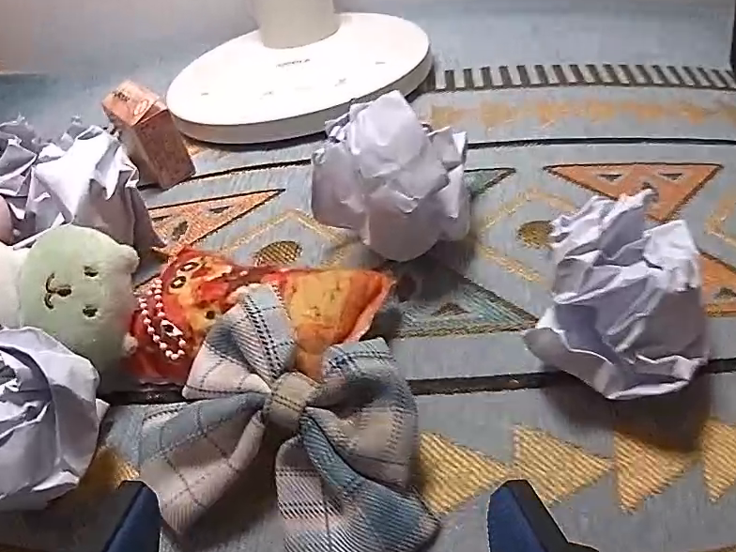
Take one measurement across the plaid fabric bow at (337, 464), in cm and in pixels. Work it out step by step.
Real span ~ 7.1 cm
Edge pixels: (184, 387), (430, 512)
Span in pixels = sqrt((430 - 184)**2 + (512 - 387)**2) = 276 px
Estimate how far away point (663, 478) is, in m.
0.127
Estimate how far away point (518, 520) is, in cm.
9.8
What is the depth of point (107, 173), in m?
0.201
